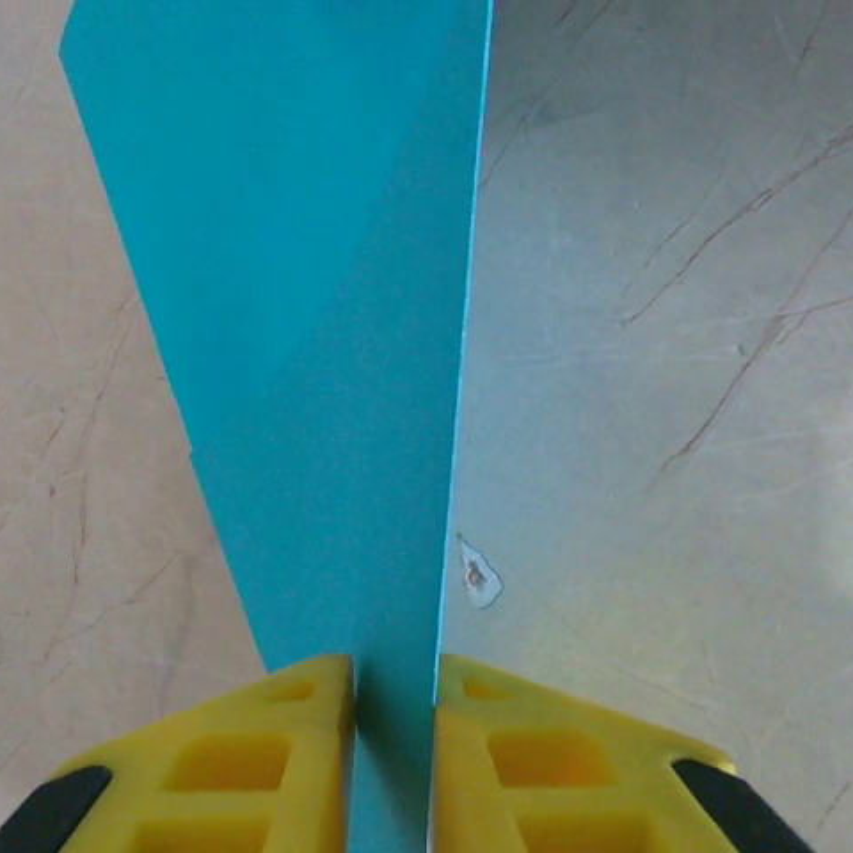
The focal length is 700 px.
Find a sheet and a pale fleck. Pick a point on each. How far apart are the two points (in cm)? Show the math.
Sheet: at (331, 354), depth ≈ 11.3 cm
Pale fleck: at (480, 573), depth ≈ 11.0 cm
Gap in the image plane ≈ 4.2 cm
Depth gap = 11.3 - 11.0 = 0.3 cm
Total distance = √(gap in the image plane² + depth gap²) = √(4.2² + 0.3²) = 4.2 cm
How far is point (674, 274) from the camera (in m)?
0.10
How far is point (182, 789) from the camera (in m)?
0.07
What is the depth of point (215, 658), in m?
0.13
